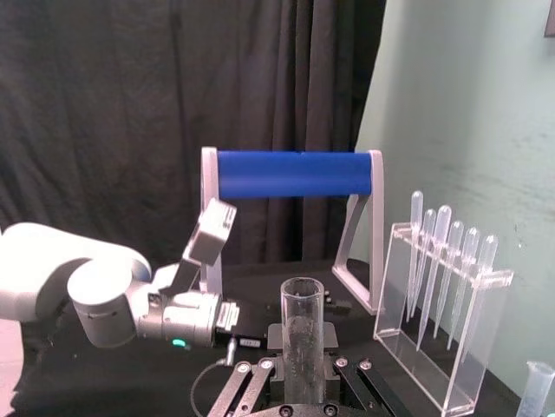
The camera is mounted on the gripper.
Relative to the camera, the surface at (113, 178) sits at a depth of 113.2 cm.
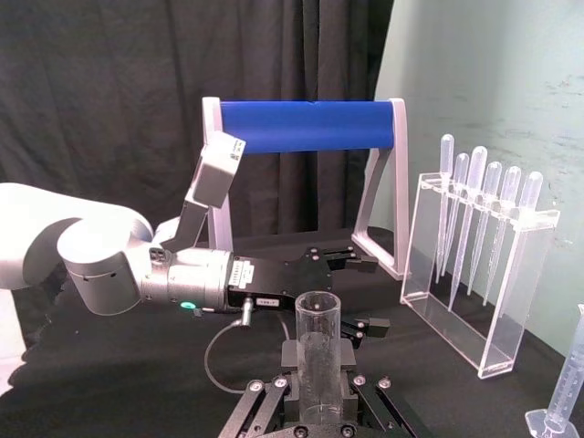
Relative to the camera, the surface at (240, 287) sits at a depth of 32.7 cm.
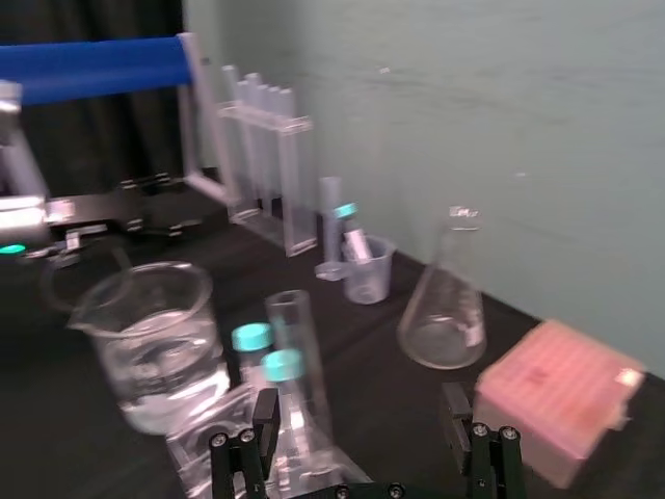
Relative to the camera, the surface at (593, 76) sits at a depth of 54.0 cm.
